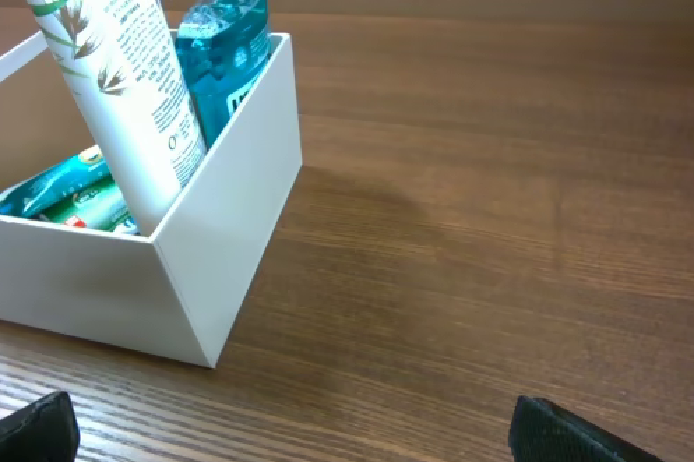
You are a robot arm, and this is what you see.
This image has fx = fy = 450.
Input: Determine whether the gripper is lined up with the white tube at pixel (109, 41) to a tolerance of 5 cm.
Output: nope
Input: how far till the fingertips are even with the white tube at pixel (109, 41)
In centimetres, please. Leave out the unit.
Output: 10.4
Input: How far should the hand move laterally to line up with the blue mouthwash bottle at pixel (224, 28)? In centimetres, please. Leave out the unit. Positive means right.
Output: -4.2
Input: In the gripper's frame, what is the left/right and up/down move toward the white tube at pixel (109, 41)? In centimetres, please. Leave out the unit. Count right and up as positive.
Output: [-7.1, 7.2]
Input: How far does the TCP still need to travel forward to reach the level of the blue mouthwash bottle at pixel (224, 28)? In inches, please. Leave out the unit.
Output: 7.0
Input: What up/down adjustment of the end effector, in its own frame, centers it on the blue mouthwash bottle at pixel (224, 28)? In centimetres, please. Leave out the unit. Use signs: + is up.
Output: 7.8
